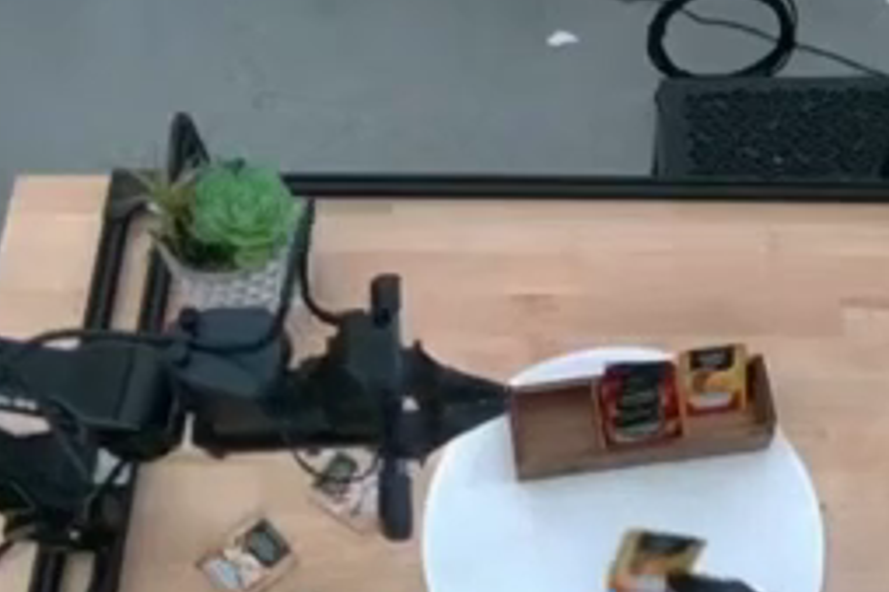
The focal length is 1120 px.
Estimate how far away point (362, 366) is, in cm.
68.9
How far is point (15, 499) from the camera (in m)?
0.89
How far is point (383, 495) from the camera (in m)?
0.71
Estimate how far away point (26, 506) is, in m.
0.89
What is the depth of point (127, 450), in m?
0.73
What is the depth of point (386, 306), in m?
0.77
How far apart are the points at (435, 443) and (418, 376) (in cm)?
5.1
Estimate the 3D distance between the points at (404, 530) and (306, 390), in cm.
11.3
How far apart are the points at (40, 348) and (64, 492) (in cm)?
23.0
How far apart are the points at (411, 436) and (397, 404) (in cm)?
3.6
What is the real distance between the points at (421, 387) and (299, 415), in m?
0.09
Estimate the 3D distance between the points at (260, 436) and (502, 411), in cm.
16.2
